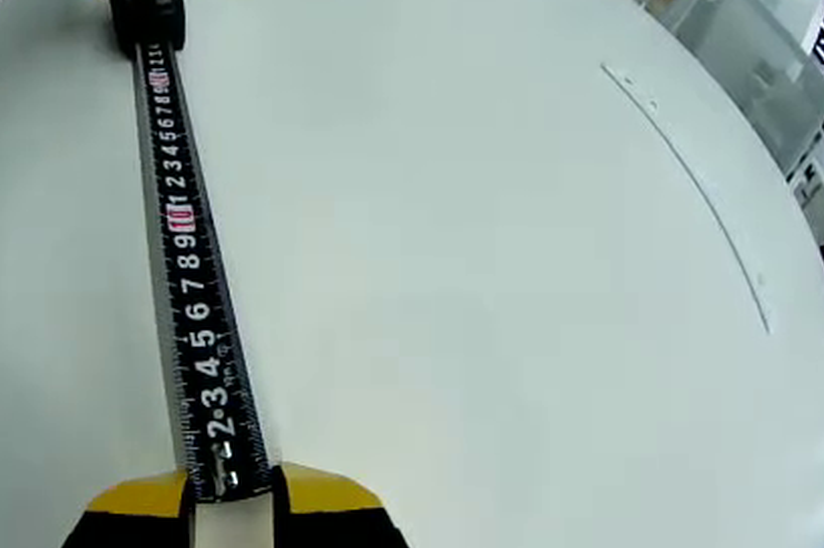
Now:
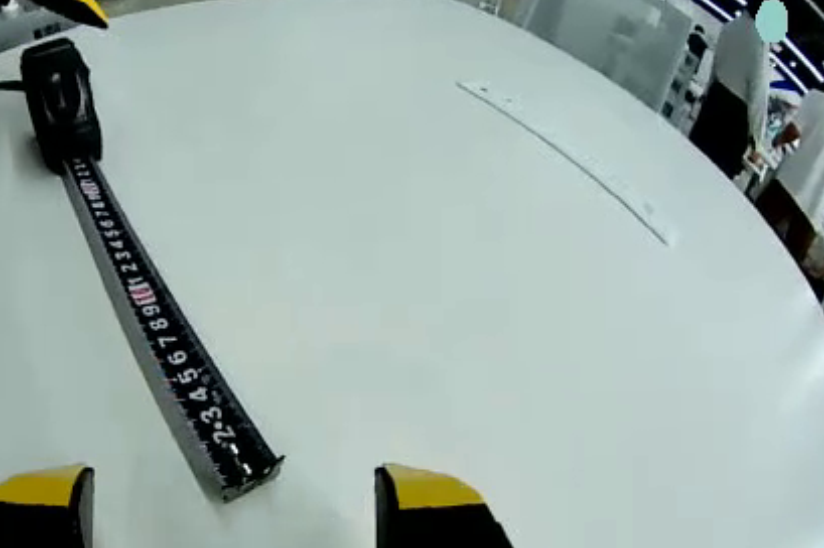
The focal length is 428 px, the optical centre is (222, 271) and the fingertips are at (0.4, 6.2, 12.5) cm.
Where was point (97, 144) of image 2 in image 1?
[180, 31]
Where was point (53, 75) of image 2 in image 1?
out of view
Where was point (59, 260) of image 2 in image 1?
[106, 156]
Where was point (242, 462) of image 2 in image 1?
[228, 470]
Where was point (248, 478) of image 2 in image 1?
[229, 492]
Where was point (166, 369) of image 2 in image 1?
[178, 323]
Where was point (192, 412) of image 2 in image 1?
[192, 387]
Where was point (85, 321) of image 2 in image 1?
[110, 235]
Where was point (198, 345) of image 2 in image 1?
[226, 302]
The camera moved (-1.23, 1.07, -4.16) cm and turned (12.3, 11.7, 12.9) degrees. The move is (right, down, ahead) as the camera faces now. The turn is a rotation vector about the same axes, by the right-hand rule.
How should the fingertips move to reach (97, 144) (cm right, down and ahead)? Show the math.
Same point in image 1: (180, 31)
Lens distortion: large, but it mostly cancels out here
Without the rotation = (180, 31) rotated by (-12.3, -11.7, -12.9) degrees = (55, 155)
Shift in x = 55 - 97 = -42 px
Pixels from centre = 55 - 222 = -167 px
Depth = (focal length × move right - pixels from centre × move ahead) / shift = (428 × (-1.23) - (-167) × (-4.16)) / (-42) = (-526.44 - 694.72) / (-42) = -1221.16 / (-42) = 29.1 cm
Right of the camera ≈ -9.0 cm
Down from the camera ≈ -9.2 cm
From the fingertips = (right, down, depth) - fingertips = (-9.0, -9.2, 29.1) - (0.4, 6.2, 12.5) = (-9.4, -15.4, 16.6) cm
If I closed now, would that point be between the fingertips? no
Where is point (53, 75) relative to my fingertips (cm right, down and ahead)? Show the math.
Same point in image 1: out of view, so can't triangulate
Depth ≈ 25.7 cm
Right of the camera ≈ -11.7 cm
Down from the camera ≈ -13.5 cm
From the fingertips = (right, down, depth) - fingertips = (-11.7, -13.5, 25.7) - (0.4, 6.2, 12.5) = (-12.1, -19.7, 13.2) cm
If I closed now, would that point be between the fingertips? no
